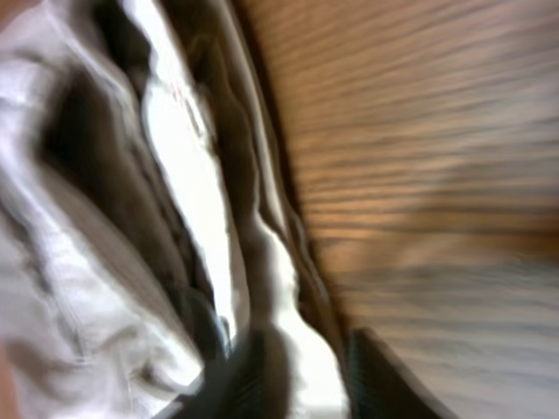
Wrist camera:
- Give me the range from the camera to the surface at <393, 71>. Round it. Tell me briefly.
- Roughly 10 centimeters from the viewpoint.
- distance from camera to the surface at <236, 21>? Round it. Tell me briefly.
- 13 centimeters.
- Please report the distance between the lens and the surface at <127, 213>. Round it. Tell me briefly.
- Close to 18 centimeters.
- camera-to-surface at <148, 167> minus camera-to-surface at <429, 86>? Round it. Tell me briefly.
- 8 centimeters more distance.
- Please tell me the depth of the surface at <440, 194> as seen from the camera. Round it. Tell me briefly.
- 10 centimeters or so.
- distance camera the surface at <445, 26>
Round it. Tell me briefly.
- I'd say 9 centimeters.
